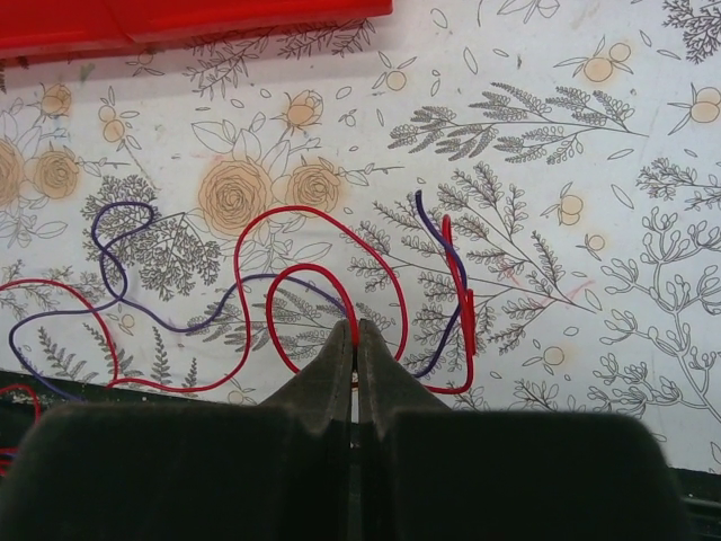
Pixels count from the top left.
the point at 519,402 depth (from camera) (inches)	8.2
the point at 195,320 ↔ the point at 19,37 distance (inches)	6.1
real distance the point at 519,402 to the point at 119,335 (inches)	8.3
